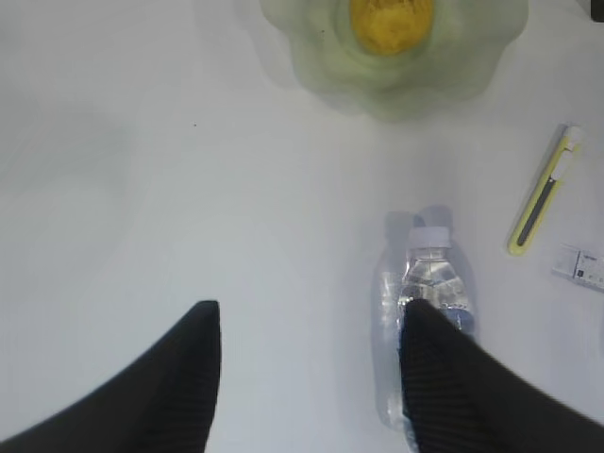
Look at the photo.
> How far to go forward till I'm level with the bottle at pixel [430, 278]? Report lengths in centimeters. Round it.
23 centimeters forward.
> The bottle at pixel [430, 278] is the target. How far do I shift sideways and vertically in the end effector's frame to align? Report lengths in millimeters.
It's 99 millimeters to the right and 109 millimeters down.
